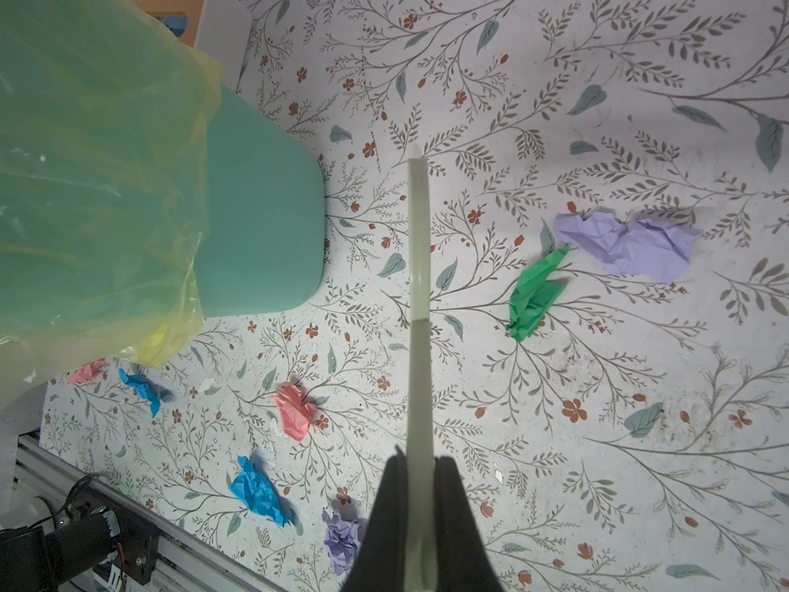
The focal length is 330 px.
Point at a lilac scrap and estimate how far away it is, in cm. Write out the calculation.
Pixel: (648, 247)
Edges: (621, 273), (629, 222)
Apparent span = √((629 - 621)² + (273 - 222)²) = 52 px
Real span ≈ 3.8 cm
Depth = focal length · real span / apparent span = 330 · 3.8 / 52 = 24.1 cm
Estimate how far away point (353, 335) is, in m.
0.36
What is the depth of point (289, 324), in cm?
39.5
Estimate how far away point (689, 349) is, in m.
0.25
